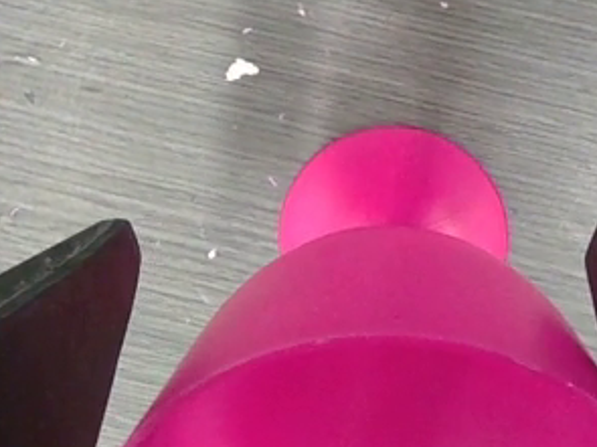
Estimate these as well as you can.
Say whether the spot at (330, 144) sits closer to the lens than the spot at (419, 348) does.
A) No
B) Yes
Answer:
A
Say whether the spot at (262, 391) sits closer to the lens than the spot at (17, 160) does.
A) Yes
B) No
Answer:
A
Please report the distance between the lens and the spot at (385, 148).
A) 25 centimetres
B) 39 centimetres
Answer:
A
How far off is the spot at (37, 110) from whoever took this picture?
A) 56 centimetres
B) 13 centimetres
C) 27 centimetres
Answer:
C
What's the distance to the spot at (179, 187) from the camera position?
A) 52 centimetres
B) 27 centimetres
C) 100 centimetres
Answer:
B
